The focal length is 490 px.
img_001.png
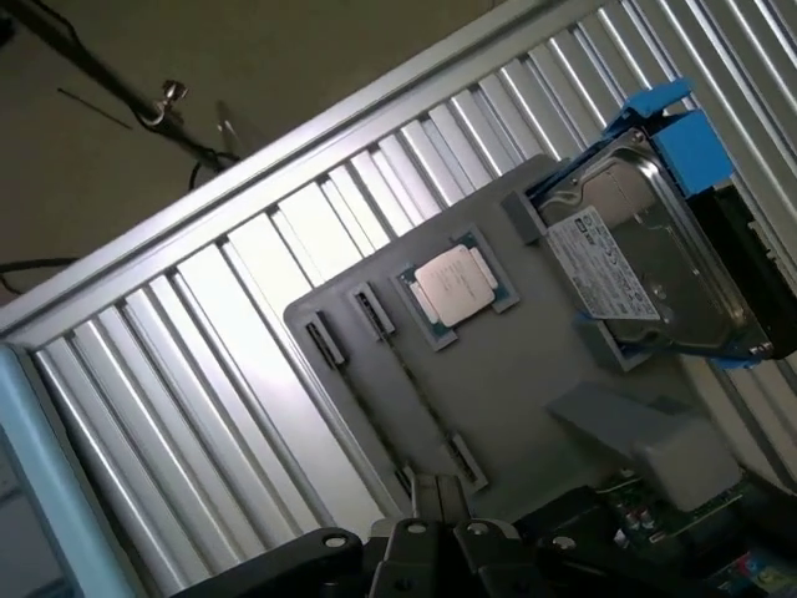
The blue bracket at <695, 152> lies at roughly 17.0cm from the camera.
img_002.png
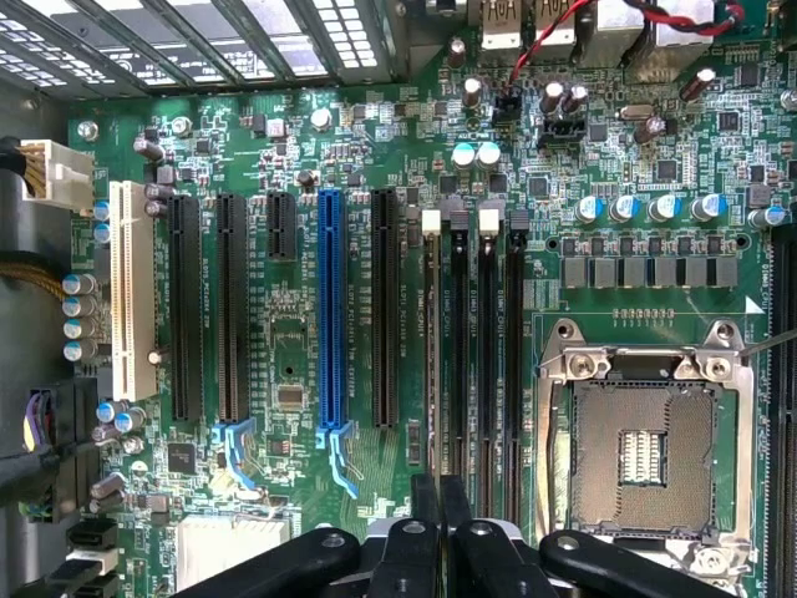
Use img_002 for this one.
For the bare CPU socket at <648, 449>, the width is 5.0cm.
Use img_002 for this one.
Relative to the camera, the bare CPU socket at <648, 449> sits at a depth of 18.1cm.
